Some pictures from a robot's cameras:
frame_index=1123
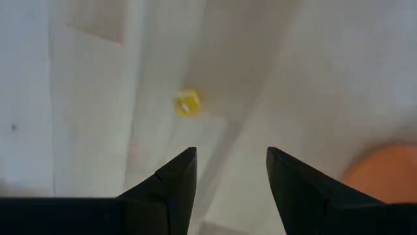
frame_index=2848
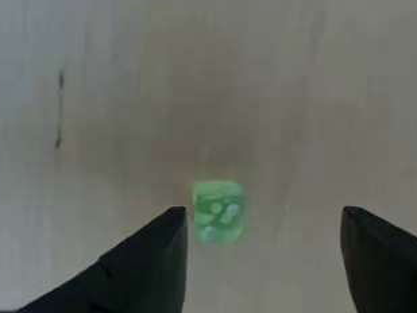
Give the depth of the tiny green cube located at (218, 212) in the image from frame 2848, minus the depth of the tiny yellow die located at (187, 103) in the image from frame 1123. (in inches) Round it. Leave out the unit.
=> -1
